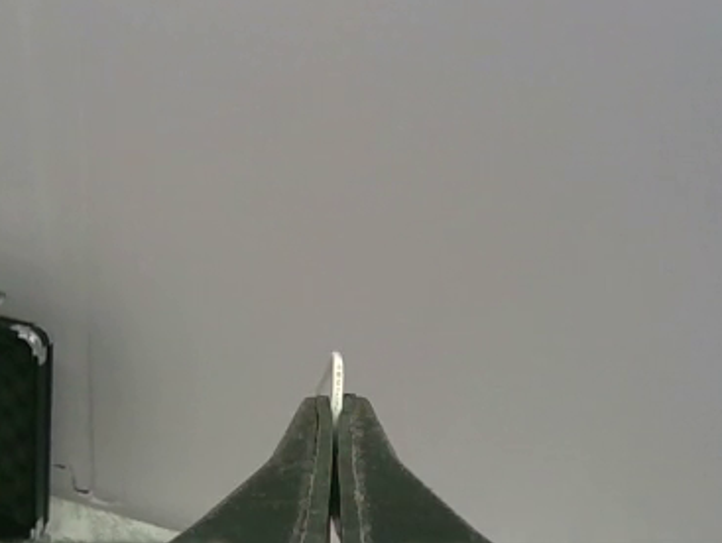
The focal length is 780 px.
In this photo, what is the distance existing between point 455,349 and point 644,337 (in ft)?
0.46

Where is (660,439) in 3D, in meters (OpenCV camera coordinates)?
(0.237, 0.134, 0.610)

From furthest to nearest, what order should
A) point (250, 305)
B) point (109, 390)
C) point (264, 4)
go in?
1. point (109, 390)
2. point (250, 305)
3. point (264, 4)

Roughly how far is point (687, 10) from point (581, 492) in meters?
0.39

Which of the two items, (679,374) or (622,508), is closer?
(679,374)

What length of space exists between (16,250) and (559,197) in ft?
1.48

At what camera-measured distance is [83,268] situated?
2.153 feet

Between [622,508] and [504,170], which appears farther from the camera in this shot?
[622,508]

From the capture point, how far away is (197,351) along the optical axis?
0.67 m

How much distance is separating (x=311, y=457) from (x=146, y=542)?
0.71 metres

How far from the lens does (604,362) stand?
590 mm

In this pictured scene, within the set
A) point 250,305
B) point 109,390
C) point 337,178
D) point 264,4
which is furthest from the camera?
point 109,390

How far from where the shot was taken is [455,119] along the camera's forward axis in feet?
1.75

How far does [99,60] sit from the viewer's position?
0.57 m

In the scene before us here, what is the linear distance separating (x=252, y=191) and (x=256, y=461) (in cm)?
26.8

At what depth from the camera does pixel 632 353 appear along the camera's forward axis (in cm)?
58.2

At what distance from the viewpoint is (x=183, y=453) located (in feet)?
2.39

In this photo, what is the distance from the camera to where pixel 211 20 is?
1.764ft

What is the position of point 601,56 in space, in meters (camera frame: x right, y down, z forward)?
(0.150, -0.134, 0.493)

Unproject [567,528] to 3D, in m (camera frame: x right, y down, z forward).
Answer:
(0.182, 0.226, 0.670)

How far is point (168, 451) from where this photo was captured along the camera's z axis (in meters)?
0.73

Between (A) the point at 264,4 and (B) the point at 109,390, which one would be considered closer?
(A) the point at 264,4

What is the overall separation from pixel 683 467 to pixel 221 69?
47.1 centimetres
